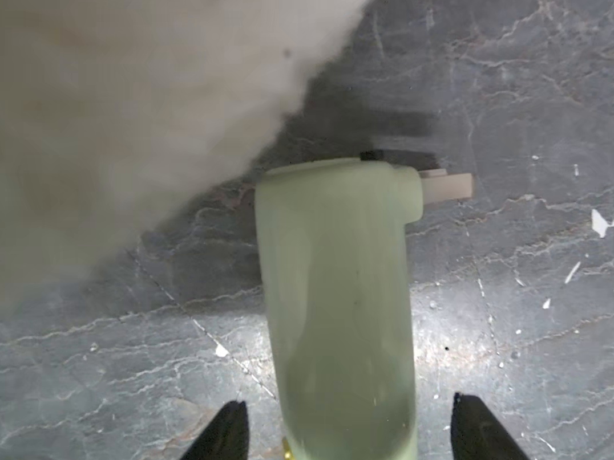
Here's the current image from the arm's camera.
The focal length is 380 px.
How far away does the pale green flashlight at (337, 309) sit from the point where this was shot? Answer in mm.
Its depth is about 85 mm.
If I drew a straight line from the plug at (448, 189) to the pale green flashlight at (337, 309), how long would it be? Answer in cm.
5.1 cm or so.
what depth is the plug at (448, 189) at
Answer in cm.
It's roughly 11.0 cm from the lens.
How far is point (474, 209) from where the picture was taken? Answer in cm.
Maybe 11.1 cm.
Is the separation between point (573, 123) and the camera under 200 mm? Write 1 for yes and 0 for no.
1
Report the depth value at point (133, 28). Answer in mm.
The depth is 98 mm.
